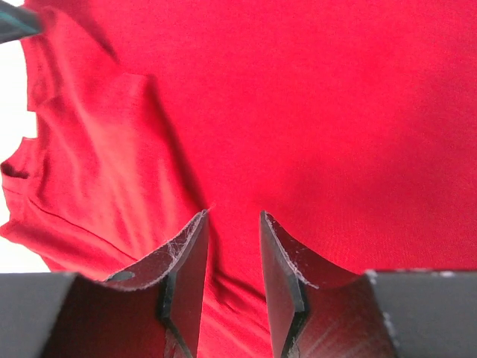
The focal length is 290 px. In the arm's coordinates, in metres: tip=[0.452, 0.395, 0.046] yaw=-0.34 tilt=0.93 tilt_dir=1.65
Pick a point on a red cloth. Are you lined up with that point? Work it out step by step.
Red cloth: pixel (325, 115)
Spot straight below the gripper: (255, 213)
Error right in the picture ≈ 0.042 m
Error up in the picture ≈ 0.053 m
Picture right, in the arm's axes = (cos(yaw), sin(yaw)) = (cos(-0.34), sin(-0.34)) = (0.943, -0.333)
Picture up, in the arm's axes = (-sin(yaw), cos(yaw)) = (0.333, 0.943)
Move = error right · picture right + error up · picture up = 0.042 · (0.943, -0.333) + 0.053 · (0.333, 0.943) = (0.057, 0.036) m
Goal = tip + move = (0.452, 0.395) + (0.057, 0.036) = (0.509, 0.431) m
Distance to move = √(0.057² + 0.036²) = 0.067 m
Lined up (within 0.02 m)? 0.067 ≥ 0.02, so no
